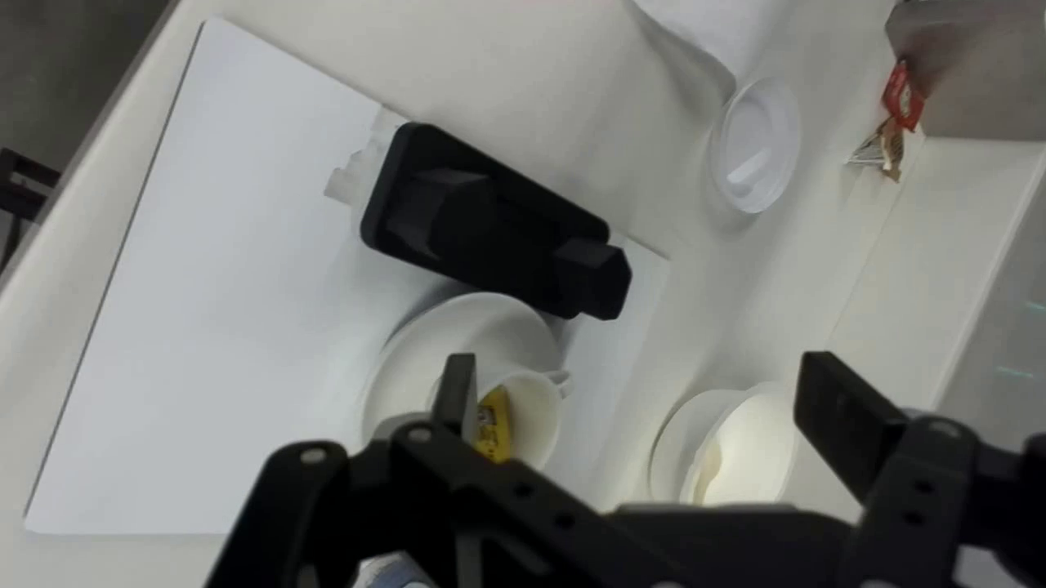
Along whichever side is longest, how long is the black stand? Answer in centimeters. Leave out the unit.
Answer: 13.5
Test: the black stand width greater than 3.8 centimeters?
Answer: yes
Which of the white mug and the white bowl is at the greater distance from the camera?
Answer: white bowl
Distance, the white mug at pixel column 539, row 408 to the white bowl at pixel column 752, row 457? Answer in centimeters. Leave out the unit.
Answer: 28.9
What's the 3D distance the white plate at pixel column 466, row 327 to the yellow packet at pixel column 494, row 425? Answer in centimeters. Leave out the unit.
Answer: 5.1
